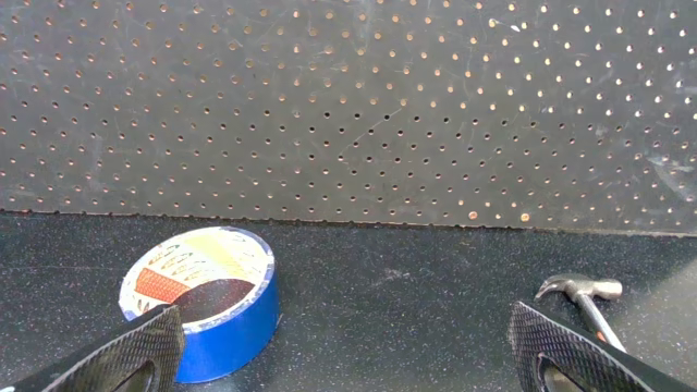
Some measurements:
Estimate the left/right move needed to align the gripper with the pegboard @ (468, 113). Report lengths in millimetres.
Roughly 99 millimetres to the right.
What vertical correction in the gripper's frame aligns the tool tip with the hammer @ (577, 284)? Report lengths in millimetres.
The gripper's vertical error to the hammer @ (577, 284), expressed in its own frame, is 113 millimetres down.
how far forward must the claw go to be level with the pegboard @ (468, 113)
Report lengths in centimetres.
Estimated 23.0 centimetres.
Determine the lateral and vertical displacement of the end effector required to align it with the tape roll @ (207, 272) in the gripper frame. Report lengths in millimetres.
Shift 109 millimetres to the left and 104 millimetres down.
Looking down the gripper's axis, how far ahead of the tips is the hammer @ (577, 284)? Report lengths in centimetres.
Close to 13.9 centimetres.
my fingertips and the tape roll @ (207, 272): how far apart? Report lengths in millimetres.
204 millimetres, roughly.
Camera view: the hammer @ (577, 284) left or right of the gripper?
Should be right.
